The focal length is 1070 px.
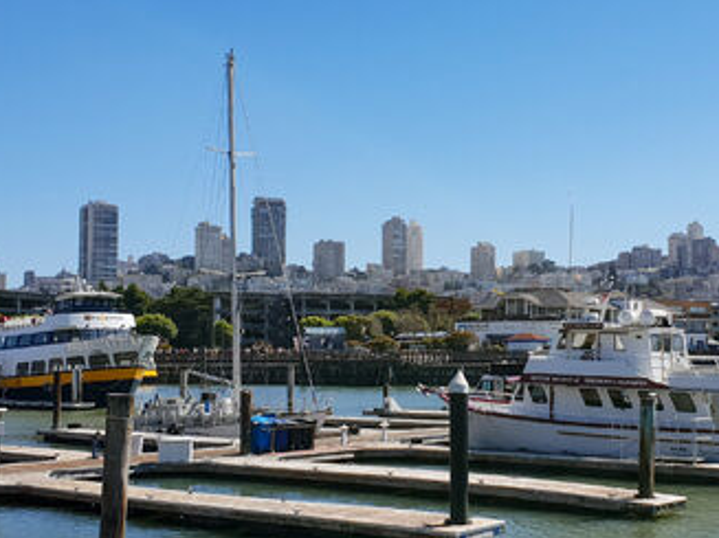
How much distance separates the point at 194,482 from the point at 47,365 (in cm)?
3572

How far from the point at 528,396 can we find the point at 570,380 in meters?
1.73

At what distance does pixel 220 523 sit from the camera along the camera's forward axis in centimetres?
2075

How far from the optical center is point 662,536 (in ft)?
62.6

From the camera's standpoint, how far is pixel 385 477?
2435cm

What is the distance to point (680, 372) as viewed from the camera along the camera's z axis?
92.6 feet

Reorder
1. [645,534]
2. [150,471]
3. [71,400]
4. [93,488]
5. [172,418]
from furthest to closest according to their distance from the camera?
[71,400], [172,418], [150,471], [93,488], [645,534]

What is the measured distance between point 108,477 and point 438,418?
31.7m

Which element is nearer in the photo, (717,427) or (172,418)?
(717,427)

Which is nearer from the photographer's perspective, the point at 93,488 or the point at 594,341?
the point at 93,488

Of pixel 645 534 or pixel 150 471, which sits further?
pixel 150 471

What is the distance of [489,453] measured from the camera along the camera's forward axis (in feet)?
99.5

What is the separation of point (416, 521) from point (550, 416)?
1271 cm

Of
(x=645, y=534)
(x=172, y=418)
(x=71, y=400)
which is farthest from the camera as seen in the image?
(x=71, y=400)

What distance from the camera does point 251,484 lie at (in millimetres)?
26905

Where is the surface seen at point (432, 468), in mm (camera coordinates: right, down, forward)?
(2037, 5618, 29815)

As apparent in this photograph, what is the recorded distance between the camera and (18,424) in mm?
49589

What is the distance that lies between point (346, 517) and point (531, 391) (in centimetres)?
1317

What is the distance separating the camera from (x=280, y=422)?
30420 millimetres

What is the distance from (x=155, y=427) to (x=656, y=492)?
62.0 feet

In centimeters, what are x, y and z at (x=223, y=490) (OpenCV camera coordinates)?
(-331, 541, 2618)

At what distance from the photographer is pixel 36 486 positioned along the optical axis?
76.6ft

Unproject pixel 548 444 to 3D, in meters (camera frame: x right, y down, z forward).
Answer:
(5.35, 4.98, 29.91)
